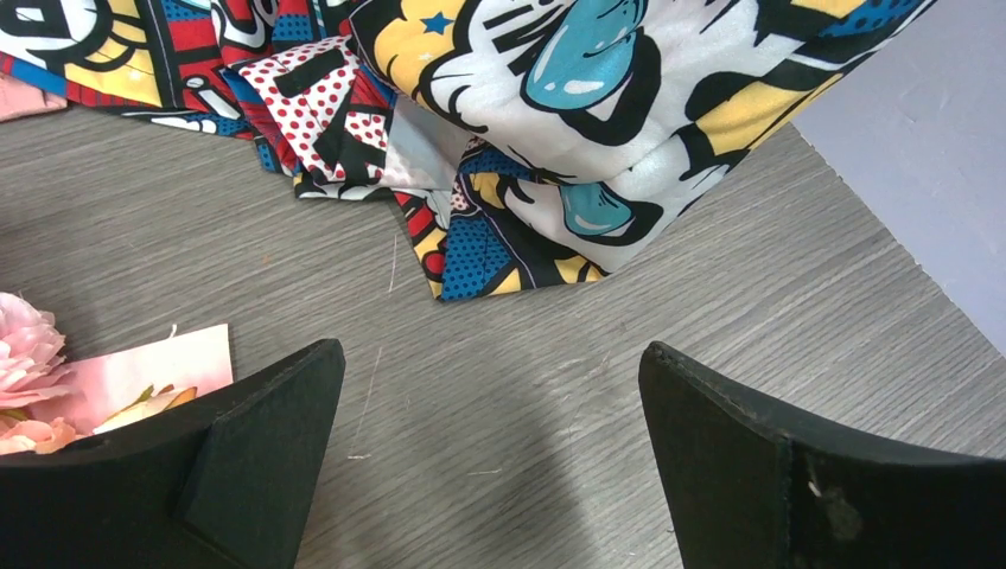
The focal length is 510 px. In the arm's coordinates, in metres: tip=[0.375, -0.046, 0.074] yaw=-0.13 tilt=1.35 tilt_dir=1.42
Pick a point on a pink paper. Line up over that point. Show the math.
Pink paper: pixel (183, 362)
Where the gripper would land: (475, 406)
Error right in the picture ~ -0.113 m
Error up in the picture ~ 0.013 m
Picture right, in the arm's axes = (cos(yaw), sin(yaw)) = (cos(-0.13), sin(-0.13)) = (0.992, -0.130)
Picture up, in the arm's axes = (-sin(yaw), cos(yaw)) = (0.130, 0.992)
Move = error right * picture right + error up * picture up = -0.113 * (0.992, -0.130) + 0.013 * (0.130, 0.992) = (-0.110, 0.028) m
Target = tip + move = (0.375, -0.046) + (-0.110, 0.028) = (0.265, -0.018) m
Length of the move = sqrt((-0.110)**2 + 0.028**2) = 0.114 m
Lined up before moving (within 0.02 m)? 0.114 >= 0.02, so no
